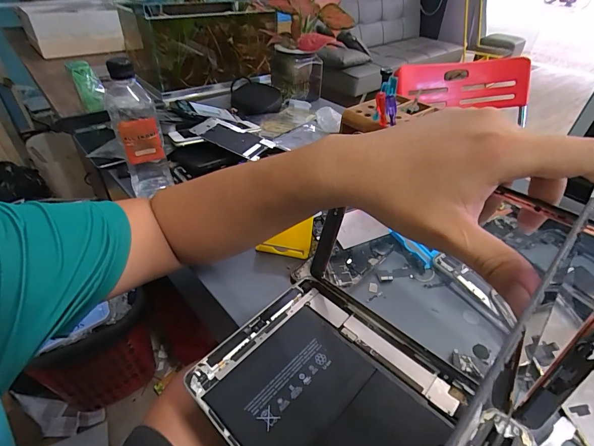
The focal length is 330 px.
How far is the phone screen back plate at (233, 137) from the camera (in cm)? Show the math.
Edges: (190, 130), (277, 147)
Physical size ~ 15.0 cm
Size in the image = sqrt((277 - 190)**2 + (147 - 130)**2) = 89 px
Depth = focal length * physical size / size in the image = 330 * 15.0 / 89 = 55.6 cm
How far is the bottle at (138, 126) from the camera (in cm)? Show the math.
Edges: (113, 57), (158, 190)
Physical size ~ 19.7 cm
Size in the image = sqrt((158 - 113)**2 + (190 - 57)**2) = 140 px
Depth = focal length * physical size / size in the image = 330 * 19.7 / 140 = 46.4 cm
